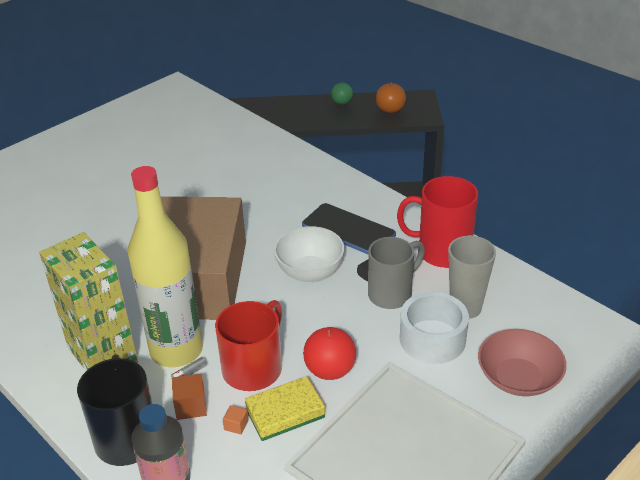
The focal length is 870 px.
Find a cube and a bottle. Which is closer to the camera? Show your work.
Cube: at (235, 419), depth ≈ 110.6 cm
Bottle: at (160, 446), depth ≈ 99.4 cm
Depths: 99.4 < 110.6
Closer: bottle
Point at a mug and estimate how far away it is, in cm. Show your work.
Location: (442, 219)
Endpoints: (419, 238), (477, 195)
Span in pixels = √((477 − 419)² + (238 − 195)²) = 72 px
Actual span ≈ 11.2 cm
Distance = focal length × actual span / span in pixels = 870 × 11.2 / 72 = 135.3 cm
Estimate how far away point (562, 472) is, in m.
2.173
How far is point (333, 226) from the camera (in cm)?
142.8
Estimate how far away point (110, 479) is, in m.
1.070
